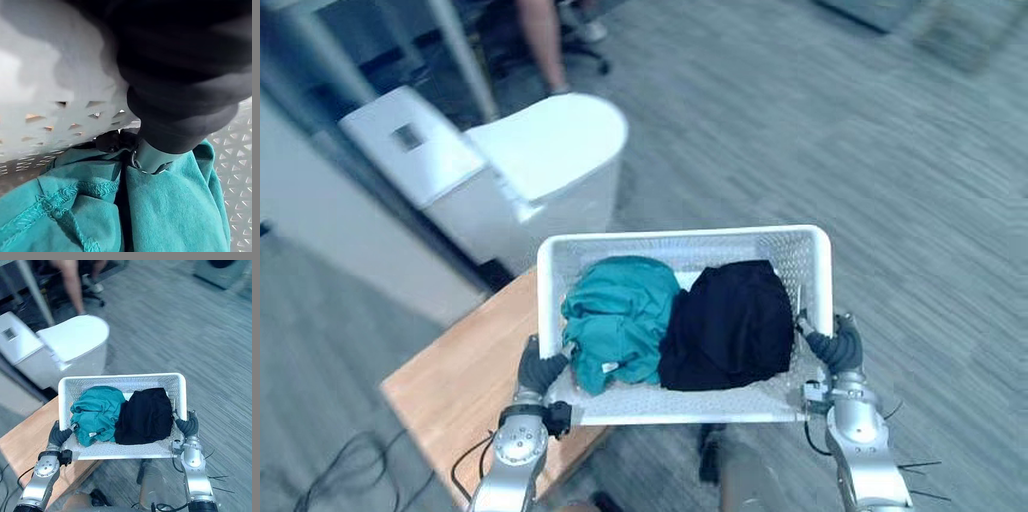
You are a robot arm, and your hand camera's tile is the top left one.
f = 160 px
Query: From the camera's point of view, is the teal garment @ <170, 210> more than 200 mm away?
Result: no
Query: depth from camera for pixel <95, 129>
Use mm. Roughly is fine.
Result: 91 mm
Query: Which is further off, pixel <36, 83> or pixel <178, 201>?
Result: pixel <178, 201>
